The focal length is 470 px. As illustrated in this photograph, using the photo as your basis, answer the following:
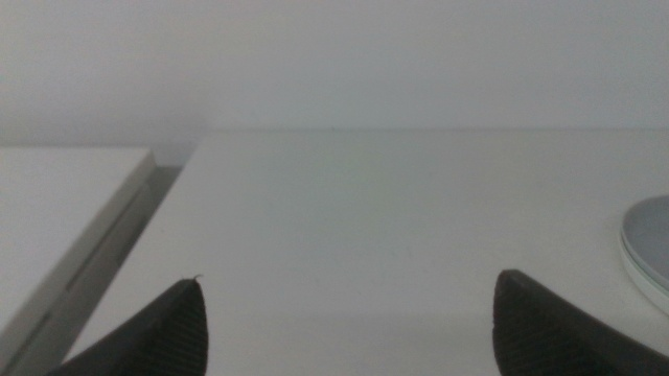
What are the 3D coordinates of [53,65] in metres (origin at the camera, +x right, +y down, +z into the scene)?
(-0.365, -0.160, 0.607)

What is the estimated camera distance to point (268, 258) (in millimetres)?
413

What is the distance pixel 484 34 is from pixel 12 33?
0.58 m

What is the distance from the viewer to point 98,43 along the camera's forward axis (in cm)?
59.0

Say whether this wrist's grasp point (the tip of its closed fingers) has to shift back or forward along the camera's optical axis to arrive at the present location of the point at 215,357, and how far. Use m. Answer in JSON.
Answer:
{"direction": "forward", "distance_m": 0.204}

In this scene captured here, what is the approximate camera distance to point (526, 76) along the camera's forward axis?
23.48 inches

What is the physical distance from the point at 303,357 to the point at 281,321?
0.119 ft

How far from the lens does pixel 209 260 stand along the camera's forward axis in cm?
41.3

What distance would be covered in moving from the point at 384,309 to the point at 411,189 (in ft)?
0.59

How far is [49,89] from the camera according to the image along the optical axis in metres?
0.62

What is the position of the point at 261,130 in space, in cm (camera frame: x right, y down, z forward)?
(-10.6, -8.3, 64.6)

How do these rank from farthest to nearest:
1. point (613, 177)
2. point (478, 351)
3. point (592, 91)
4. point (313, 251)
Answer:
point (592, 91) > point (613, 177) > point (313, 251) > point (478, 351)

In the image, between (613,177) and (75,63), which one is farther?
(75,63)

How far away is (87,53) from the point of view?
1.962 feet

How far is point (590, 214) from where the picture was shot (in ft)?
1.49

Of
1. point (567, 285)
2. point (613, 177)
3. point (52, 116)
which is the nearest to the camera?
point (567, 285)

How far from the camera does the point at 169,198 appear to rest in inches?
19.85

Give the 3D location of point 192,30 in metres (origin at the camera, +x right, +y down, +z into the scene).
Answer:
(-0.179, -0.195, 0.579)

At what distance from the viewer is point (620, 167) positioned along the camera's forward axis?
0.53 metres

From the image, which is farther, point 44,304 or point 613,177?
point 613,177

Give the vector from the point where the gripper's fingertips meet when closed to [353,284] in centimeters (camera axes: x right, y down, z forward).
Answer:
(0.8, 4.7, 26.1)

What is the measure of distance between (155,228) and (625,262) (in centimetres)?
41.7

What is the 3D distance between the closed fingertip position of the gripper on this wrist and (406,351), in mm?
224

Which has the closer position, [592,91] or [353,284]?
[353,284]

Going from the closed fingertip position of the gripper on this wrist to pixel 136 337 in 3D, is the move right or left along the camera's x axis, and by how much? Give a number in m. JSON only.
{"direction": "left", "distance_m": 0.041}

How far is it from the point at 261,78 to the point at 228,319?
35.0cm

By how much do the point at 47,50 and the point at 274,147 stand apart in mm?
309
